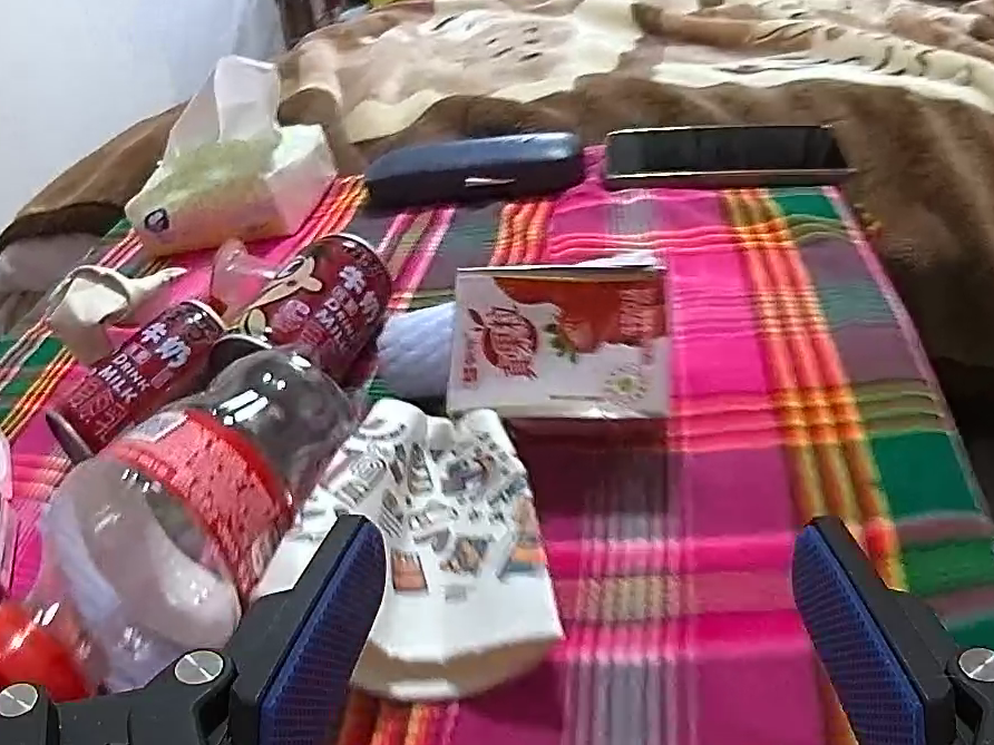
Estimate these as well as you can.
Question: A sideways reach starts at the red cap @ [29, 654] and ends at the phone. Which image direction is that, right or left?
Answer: Right.

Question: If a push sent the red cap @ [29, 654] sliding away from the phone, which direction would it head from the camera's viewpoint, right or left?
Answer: Left.

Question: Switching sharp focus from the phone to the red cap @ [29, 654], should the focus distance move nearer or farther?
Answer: Nearer.

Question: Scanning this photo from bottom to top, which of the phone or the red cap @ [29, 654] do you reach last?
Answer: The phone.

